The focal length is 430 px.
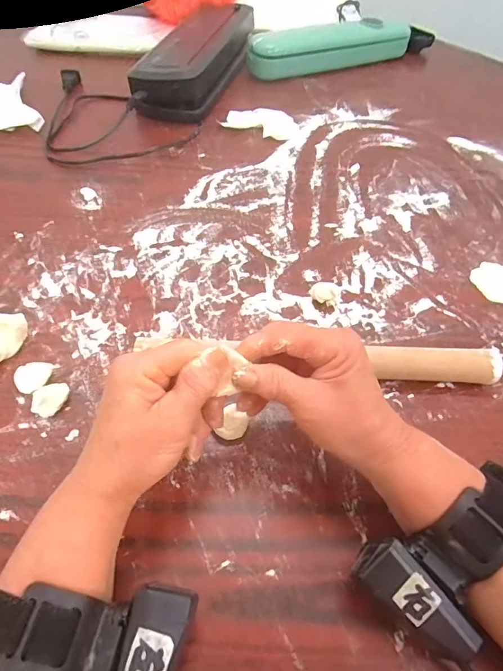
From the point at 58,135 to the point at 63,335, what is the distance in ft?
1.123

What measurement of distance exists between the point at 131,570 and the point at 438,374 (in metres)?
0.267

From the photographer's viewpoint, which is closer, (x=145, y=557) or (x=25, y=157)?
(x=145, y=557)

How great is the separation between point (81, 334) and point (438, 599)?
32.2 centimetres

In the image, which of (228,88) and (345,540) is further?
(228,88)

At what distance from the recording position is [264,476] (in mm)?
309

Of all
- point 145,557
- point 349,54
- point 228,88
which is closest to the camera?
point 145,557

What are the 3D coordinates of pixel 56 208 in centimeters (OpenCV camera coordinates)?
(-21.8, -14.2, 47.9)

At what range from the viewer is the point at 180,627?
0.714 ft

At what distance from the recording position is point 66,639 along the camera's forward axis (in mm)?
196

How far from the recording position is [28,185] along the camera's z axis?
506 mm

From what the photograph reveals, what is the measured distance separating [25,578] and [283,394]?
0.159 metres

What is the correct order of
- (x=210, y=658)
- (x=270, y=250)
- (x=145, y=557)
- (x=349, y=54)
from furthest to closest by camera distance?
(x=349, y=54) → (x=270, y=250) → (x=145, y=557) → (x=210, y=658)

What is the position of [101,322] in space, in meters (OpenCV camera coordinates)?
(-0.134, -0.012, 0.385)

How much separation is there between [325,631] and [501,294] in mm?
352

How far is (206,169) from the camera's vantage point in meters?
0.540

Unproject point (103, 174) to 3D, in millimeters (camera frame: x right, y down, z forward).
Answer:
(-179, -195, 521)

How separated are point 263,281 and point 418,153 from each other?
1.145 feet

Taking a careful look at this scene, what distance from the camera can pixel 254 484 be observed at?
305 mm

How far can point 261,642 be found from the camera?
252 millimetres

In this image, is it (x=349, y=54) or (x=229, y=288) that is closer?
(x=229, y=288)

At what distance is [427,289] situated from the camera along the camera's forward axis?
434 millimetres

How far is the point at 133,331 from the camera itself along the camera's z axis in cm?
37.9
